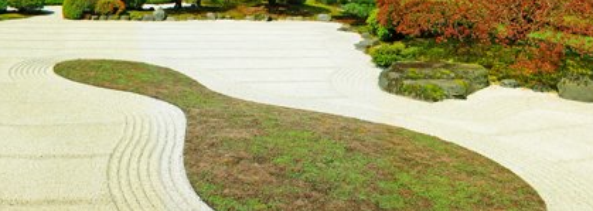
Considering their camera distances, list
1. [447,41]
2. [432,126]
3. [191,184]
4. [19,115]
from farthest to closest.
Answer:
[447,41] > [432,126] > [19,115] > [191,184]

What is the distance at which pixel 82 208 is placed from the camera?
4.58 metres

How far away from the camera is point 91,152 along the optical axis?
5839mm

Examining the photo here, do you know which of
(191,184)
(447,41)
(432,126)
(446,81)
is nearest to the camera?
(191,184)

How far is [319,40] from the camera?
15.2 meters

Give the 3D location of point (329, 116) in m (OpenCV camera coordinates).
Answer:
(0.38, 0.15, 8.09)

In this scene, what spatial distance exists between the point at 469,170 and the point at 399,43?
6605 millimetres

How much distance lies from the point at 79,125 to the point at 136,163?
1.49m

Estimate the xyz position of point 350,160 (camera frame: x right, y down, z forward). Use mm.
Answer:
(497, 561, 6238)

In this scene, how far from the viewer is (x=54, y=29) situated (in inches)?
593

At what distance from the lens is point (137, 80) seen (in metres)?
9.32

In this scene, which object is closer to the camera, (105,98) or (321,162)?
(321,162)

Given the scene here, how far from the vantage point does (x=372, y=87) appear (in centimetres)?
1038

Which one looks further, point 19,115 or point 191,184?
point 19,115

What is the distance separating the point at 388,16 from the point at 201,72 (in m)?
3.94

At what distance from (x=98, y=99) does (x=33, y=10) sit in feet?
41.9

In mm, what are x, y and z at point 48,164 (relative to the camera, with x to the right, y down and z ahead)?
(-2467, 615, 5385)

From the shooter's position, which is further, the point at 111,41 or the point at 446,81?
the point at 111,41

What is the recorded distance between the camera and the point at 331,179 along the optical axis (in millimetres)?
5691

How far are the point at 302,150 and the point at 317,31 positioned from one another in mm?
10769

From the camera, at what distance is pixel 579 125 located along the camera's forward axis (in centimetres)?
875

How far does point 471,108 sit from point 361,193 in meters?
4.43

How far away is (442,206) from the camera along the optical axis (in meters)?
5.42
